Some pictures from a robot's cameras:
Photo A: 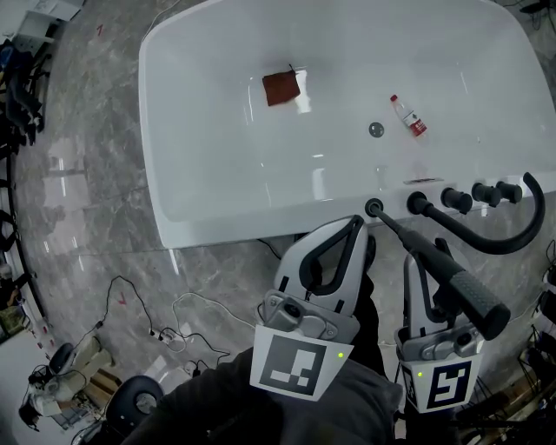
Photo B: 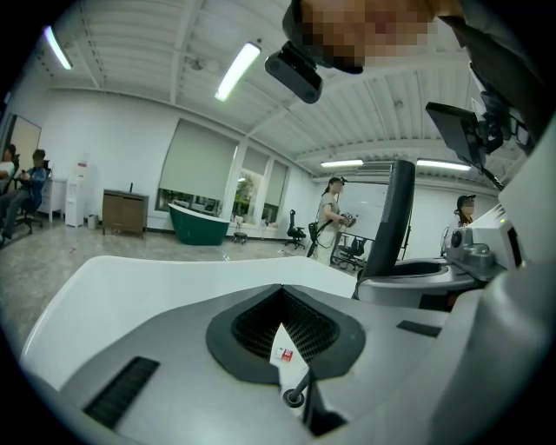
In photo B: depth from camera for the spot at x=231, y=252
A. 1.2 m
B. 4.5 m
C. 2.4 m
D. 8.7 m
C
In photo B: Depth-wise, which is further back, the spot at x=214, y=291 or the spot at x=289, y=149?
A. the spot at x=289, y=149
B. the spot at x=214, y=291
A
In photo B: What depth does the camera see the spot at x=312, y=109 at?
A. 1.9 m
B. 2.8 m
A
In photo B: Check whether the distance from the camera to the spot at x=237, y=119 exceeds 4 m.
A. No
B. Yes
A
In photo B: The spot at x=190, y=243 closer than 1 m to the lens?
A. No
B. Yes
A
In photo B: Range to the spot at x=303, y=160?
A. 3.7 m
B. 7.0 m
A
